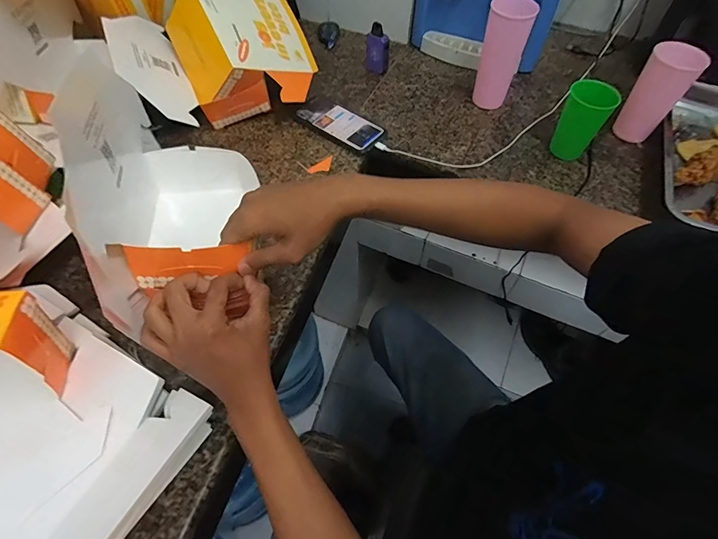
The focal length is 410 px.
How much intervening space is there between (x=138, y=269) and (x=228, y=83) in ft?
1.297

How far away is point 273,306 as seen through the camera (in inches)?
21.14

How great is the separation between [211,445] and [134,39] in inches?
25.77

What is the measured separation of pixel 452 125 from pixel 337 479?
0.927m

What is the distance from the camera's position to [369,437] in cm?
120.4

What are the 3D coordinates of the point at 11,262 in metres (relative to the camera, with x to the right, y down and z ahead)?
(-0.440, -0.009, 0.514)

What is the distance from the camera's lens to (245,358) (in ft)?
1.266

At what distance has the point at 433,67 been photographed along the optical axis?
0.855 meters

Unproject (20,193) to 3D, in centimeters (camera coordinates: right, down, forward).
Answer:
(-39.6, -8.9, 47.6)

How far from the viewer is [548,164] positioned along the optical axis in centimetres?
69.2

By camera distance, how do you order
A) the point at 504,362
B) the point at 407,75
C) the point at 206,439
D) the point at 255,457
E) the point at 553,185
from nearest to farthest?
1. the point at 255,457
2. the point at 206,439
3. the point at 553,185
4. the point at 407,75
5. the point at 504,362

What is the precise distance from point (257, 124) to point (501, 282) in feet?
1.876

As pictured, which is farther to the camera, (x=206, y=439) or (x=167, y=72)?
(x=167, y=72)

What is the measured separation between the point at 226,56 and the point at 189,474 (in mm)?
594

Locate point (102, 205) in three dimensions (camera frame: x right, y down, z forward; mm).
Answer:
(-328, -82, 520)

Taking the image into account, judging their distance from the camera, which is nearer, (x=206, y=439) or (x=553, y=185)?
(x=206, y=439)

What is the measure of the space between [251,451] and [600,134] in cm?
75.2

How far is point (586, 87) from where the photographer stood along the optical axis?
615mm

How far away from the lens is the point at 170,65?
0.692 m

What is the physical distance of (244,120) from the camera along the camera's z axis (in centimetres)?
74.6

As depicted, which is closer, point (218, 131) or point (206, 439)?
point (206, 439)

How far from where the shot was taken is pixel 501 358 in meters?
1.260

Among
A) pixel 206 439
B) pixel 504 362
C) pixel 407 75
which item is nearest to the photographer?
pixel 206 439
